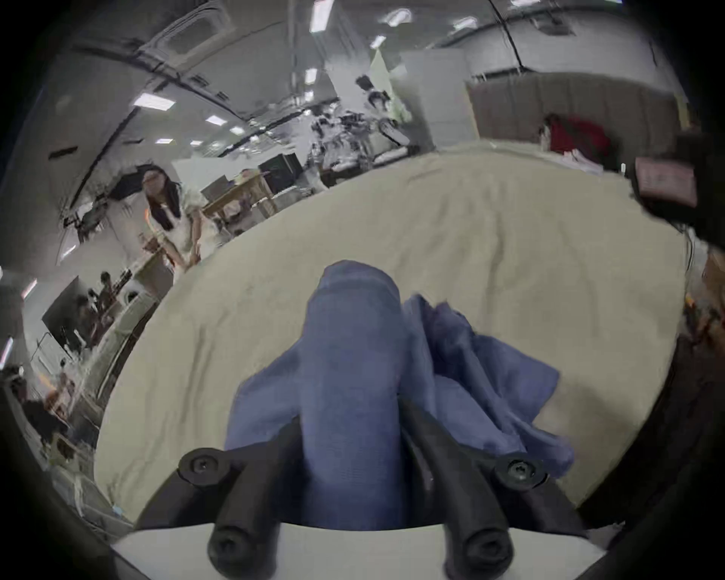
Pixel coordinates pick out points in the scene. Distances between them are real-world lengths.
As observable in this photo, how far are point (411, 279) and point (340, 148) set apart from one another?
399.2 cm

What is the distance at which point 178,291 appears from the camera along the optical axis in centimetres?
72.5

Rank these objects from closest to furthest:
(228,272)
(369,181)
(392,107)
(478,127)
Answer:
(228,272), (369,181), (478,127), (392,107)

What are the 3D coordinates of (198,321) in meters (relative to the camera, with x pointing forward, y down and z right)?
(0.383, 0.069, -0.365)

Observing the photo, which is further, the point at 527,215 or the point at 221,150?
the point at 221,150

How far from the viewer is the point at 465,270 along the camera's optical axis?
0.226 metres

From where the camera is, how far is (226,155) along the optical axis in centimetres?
546.3

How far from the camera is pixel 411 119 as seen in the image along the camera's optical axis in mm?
2648

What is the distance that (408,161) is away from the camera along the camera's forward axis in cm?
85.8

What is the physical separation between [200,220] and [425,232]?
4.911 ft

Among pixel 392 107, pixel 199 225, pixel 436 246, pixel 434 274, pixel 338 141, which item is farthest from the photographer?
pixel 338 141

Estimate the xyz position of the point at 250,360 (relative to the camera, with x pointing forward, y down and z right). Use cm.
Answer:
(23.6, 8.7, -14.0)

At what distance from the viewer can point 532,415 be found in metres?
0.090

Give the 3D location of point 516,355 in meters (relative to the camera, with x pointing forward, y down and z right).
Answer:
(0.120, 0.045, 0.106)

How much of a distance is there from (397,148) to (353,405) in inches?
128.09

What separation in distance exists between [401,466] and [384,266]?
246mm

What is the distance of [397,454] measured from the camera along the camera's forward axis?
0.208 feet

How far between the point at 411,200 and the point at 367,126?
3082mm

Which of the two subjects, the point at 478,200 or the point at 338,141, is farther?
the point at 338,141

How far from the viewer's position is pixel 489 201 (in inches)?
13.07

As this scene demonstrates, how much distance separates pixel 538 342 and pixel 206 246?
1.474m

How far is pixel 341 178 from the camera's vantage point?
10.858 feet

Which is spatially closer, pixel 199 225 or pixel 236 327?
pixel 236 327
